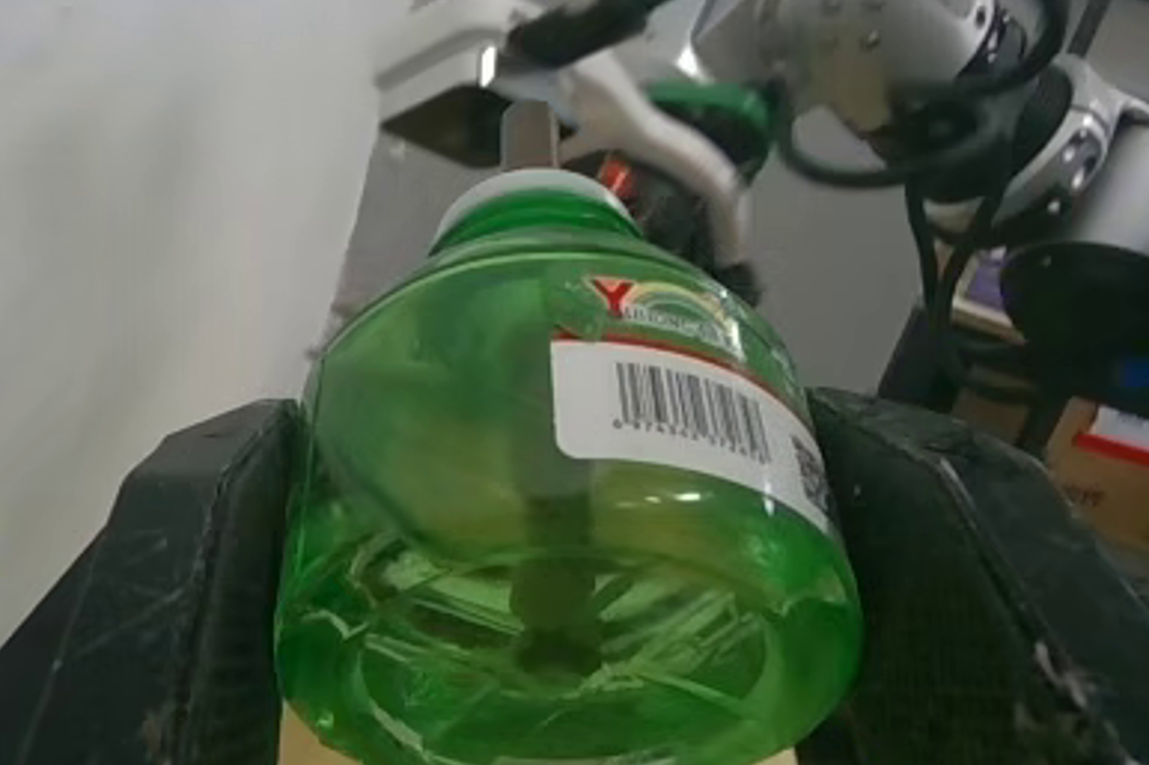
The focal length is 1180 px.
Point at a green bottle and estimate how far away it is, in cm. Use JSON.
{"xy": [567, 584], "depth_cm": 7.6}
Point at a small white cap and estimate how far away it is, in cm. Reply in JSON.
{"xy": [516, 183], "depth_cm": 11.9}
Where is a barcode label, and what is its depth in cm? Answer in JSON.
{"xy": [626, 400], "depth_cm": 7.9}
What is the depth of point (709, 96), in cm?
31.0
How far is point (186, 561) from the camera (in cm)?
7.1
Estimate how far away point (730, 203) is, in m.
0.308
